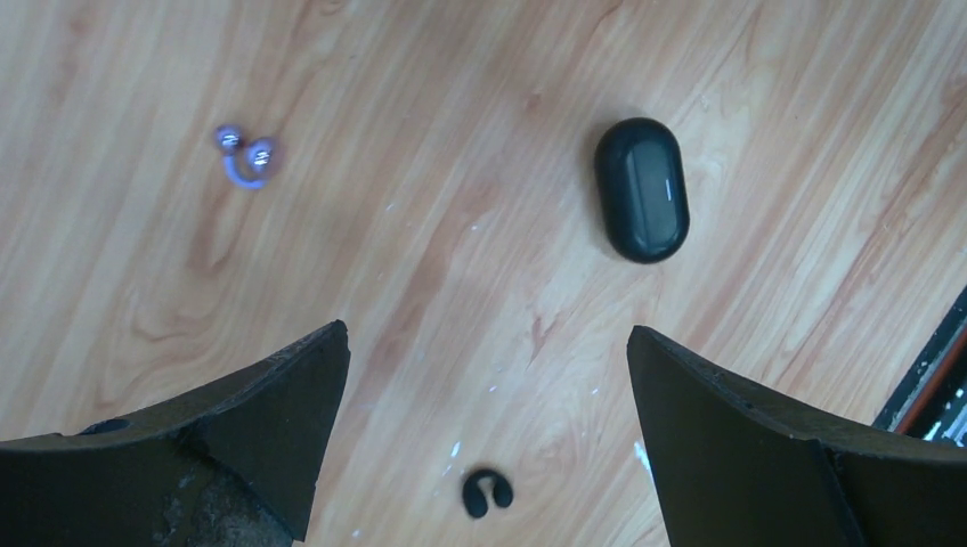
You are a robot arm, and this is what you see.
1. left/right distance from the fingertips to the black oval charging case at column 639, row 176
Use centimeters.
7cm right
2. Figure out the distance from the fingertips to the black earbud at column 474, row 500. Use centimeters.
14cm
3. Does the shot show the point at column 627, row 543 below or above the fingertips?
below
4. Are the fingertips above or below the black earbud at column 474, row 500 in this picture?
above
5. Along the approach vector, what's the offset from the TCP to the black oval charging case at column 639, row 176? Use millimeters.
91mm
